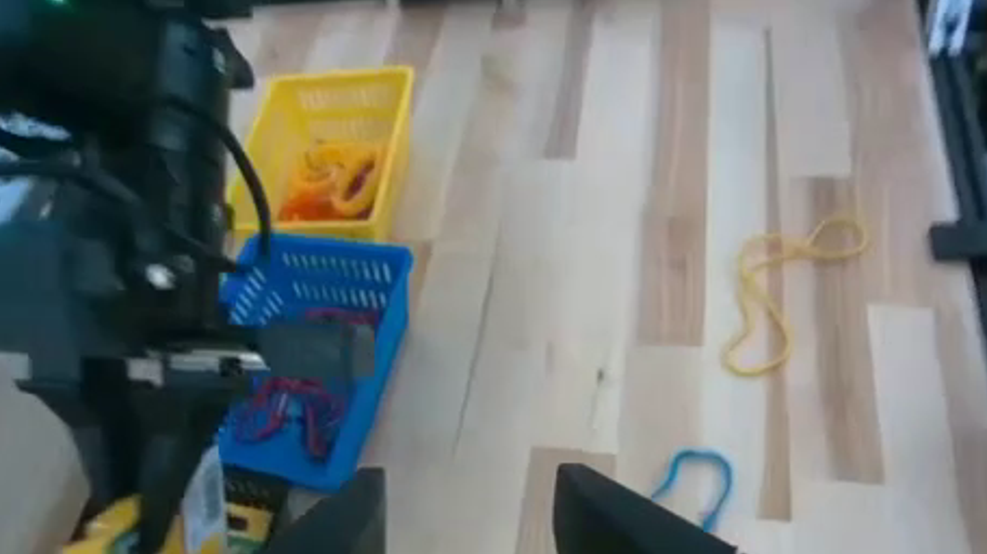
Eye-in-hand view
1. Estimate how much forward motion is left before the fingertips draw even with the blue basket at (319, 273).
A: 17.9 centimeters
B: 67.9 centimeters
C: 34.9 centimeters
D: 132.2 centimeters
C: 34.9 centimeters
2. How far across, left or right, is the blue basket from the jaws?
A: right 7.2 centimeters
B: left 7.2 centimeters
B: left 7.2 centimeters
